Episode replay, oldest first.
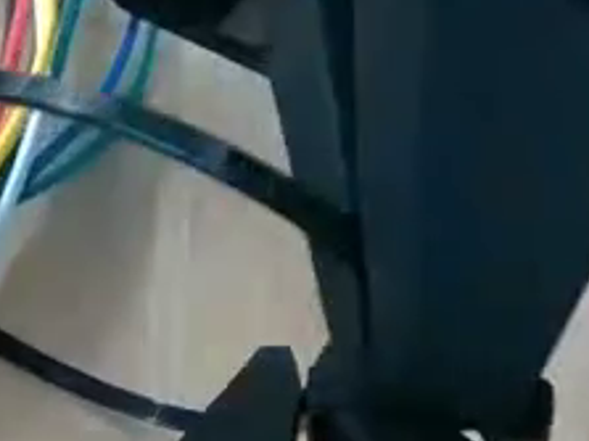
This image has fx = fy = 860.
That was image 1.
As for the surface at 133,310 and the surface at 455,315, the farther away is the surface at 133,310.
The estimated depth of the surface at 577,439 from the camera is 7.8 in.
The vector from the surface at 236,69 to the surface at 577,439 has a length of 4.5 in.
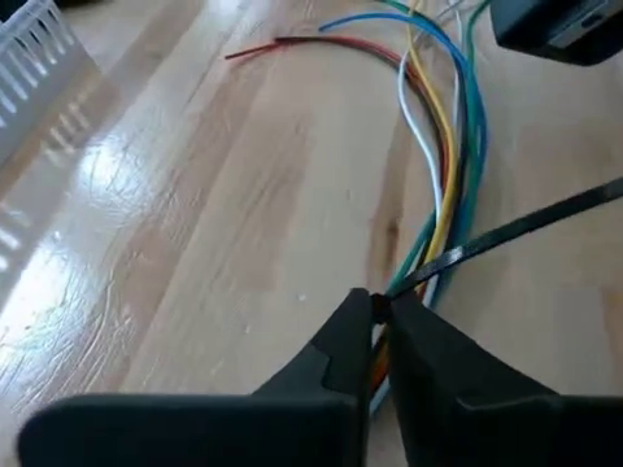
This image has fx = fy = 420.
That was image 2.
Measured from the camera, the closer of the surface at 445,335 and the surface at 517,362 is the surface at 445,335.
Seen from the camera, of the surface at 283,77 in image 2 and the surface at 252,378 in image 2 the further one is the surface at 283,77 in image 2.
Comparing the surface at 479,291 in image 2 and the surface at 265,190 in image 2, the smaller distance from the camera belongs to the surface at 479,291 in image 2.
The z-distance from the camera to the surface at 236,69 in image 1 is 7.9 in.
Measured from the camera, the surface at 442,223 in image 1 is 3.0 in away.
